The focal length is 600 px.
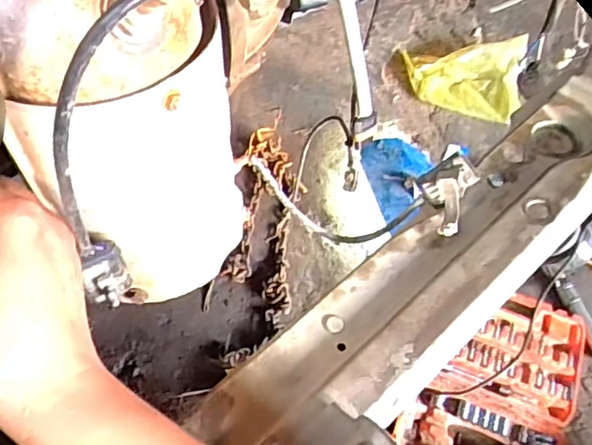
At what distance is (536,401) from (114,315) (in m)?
0.670

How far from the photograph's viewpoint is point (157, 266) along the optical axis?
418 millimetres

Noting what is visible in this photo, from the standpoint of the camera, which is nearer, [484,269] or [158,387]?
[484,269]

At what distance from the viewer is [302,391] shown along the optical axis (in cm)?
43.1

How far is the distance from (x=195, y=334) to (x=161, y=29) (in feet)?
2.414

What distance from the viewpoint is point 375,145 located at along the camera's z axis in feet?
3.697

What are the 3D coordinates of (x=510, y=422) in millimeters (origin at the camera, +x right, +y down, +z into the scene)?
(317, 296, 892)

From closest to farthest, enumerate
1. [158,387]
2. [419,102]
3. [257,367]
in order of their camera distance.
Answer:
1. [257,367]
2. [158,387]
3. [419,102]

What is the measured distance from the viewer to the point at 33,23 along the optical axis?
0.282 metres

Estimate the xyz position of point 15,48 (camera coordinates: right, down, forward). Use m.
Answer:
(-0.133, -0.082, 0.286)

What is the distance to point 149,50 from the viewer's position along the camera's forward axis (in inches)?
11.88

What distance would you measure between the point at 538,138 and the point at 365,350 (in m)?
0.285

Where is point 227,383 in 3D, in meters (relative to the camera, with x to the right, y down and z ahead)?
(-0.050, 0.118, 0.441)

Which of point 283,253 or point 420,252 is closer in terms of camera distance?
point 420,252

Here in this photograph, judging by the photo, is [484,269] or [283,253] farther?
[283,253]

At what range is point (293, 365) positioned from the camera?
0.452 metres

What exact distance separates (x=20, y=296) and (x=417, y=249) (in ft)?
1.068

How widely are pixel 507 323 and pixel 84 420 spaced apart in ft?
2.715

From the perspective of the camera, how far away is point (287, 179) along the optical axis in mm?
1100

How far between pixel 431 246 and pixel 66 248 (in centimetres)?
30.9

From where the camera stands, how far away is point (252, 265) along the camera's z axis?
1028mm

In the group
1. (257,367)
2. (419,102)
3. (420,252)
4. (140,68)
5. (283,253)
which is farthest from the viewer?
(419,102)

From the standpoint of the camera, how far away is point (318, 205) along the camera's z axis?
1083 millimetres
